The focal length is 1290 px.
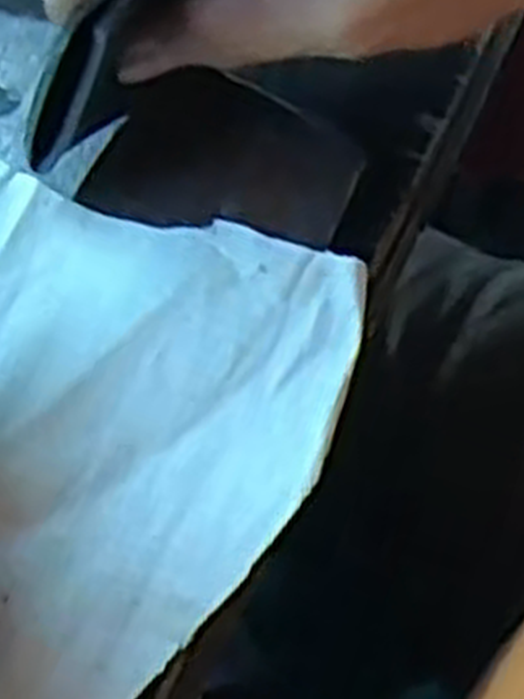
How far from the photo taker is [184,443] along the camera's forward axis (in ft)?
1.003

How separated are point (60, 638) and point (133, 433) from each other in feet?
0.155

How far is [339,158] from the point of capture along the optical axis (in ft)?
1.116

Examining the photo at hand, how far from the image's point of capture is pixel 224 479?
304 millimetres

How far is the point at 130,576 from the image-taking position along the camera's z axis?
11.68 inches

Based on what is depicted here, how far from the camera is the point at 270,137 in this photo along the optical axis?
0.341m

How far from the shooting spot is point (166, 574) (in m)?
0.297

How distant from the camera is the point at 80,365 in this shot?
12.12 inches

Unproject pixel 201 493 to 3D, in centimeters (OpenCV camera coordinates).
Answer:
(-1.4, 3.3, 30.3)

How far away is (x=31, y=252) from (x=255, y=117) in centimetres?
7.0

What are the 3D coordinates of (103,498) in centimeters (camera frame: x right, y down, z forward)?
(-3.6, 3.3, 30.0)

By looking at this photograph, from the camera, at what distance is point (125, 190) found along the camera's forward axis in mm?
334

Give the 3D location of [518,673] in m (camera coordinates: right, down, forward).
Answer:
(0.067, 0.084, 0.353)

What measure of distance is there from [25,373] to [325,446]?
73 millimetres

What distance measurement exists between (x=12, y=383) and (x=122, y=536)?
4.4 centimetres

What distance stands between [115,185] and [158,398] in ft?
0.201

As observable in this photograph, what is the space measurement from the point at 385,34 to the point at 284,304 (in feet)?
0.233

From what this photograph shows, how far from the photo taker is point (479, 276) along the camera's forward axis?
572 millimetres
